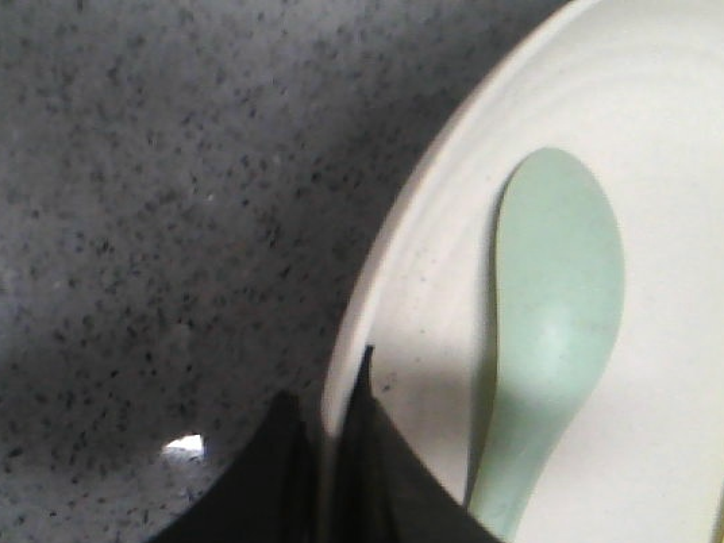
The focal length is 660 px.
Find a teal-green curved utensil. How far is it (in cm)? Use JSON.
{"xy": [558, 255], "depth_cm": 18.3}
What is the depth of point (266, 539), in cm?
7.2
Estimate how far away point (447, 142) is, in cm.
13.3
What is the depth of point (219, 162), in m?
0.172
